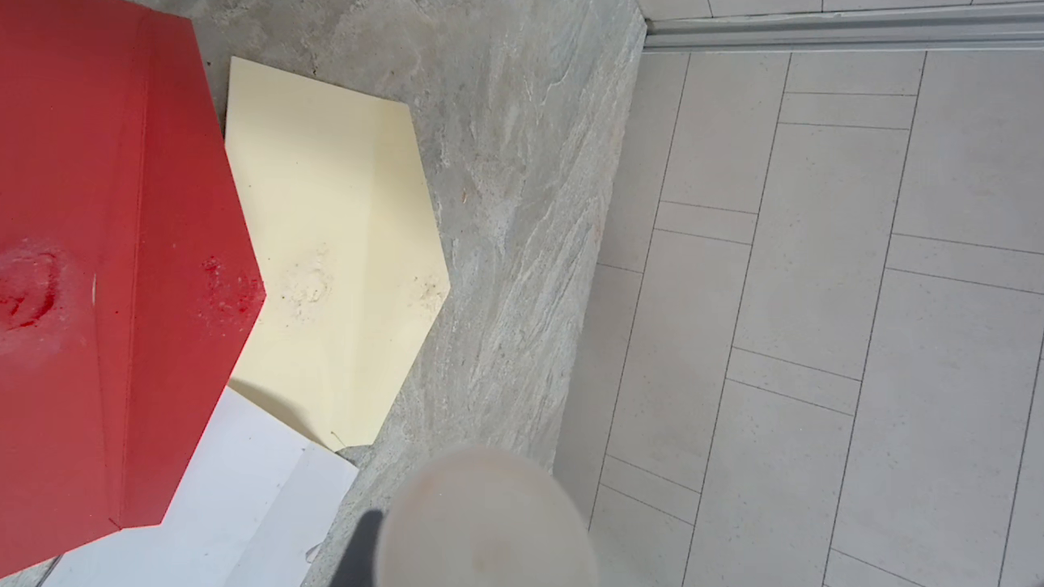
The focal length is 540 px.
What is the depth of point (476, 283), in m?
0.484
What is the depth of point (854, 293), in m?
0.625
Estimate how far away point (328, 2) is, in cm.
30.6
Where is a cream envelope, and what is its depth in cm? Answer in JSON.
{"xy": [323, 145], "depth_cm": 31.3}
